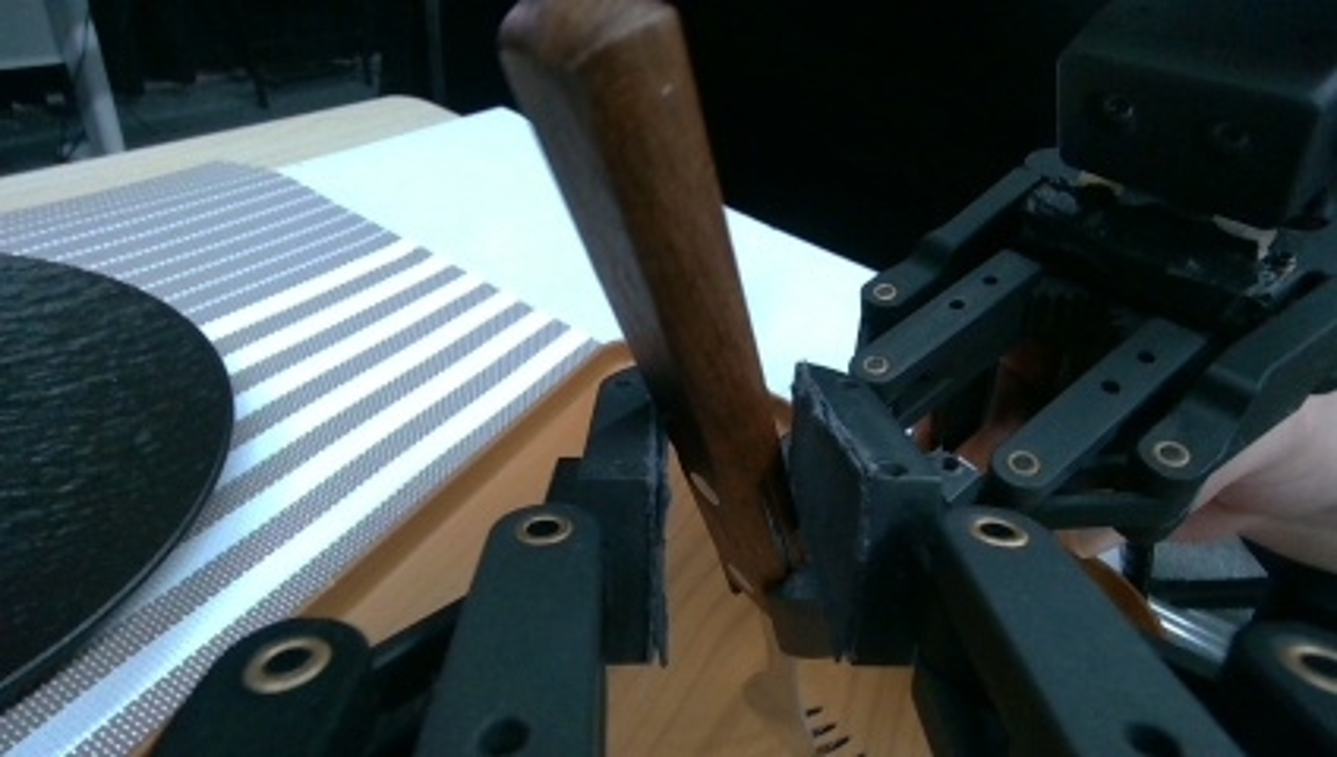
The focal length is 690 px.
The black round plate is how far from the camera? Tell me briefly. Roughly 22.9 centimetres.
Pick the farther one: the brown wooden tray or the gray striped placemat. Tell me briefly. That would be the gray striped placemat.
